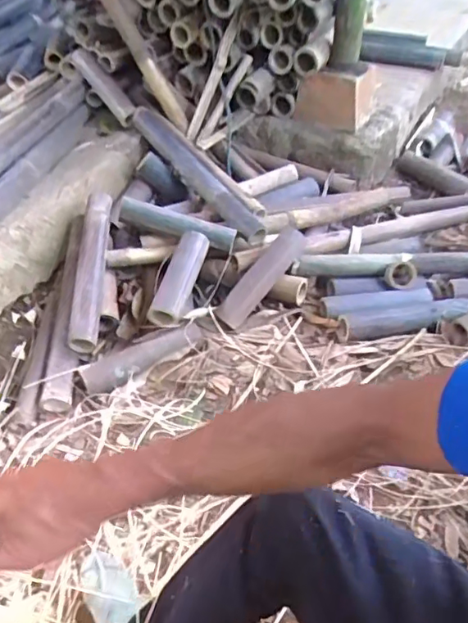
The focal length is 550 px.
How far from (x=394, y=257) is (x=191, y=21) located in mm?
953

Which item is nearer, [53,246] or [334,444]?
[334,444]

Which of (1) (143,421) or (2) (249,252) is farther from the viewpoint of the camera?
(2) (249,252)

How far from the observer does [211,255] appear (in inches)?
64.07

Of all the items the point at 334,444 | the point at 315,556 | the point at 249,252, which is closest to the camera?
the point at 334,444

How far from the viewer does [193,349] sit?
1366 mm

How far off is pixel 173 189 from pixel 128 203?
25.6cm

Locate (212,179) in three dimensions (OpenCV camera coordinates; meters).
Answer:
(-0.065, -0.405, 1.708)

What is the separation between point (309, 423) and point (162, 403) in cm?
93.8

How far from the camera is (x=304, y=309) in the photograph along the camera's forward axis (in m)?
1.525

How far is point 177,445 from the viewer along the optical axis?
438mm

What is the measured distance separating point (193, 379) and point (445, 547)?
0.674 metres

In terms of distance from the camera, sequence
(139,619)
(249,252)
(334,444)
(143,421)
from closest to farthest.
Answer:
(334,444)
(139,619)
(143,421)
(249,252)

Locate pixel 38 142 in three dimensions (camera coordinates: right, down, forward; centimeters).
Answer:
(-56.6, -48.6, 161.5)

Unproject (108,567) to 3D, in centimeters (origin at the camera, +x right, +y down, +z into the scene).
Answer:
(-23.1, 47.2, 98.1)

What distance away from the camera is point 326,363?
4.535ft

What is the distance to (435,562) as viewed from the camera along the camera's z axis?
0.574 meters

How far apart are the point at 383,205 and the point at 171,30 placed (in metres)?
0.887

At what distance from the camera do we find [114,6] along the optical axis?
1.784 meters

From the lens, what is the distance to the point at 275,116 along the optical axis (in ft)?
6.678

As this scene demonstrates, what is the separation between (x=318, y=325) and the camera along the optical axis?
148.1cm

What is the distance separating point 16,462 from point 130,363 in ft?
1.135
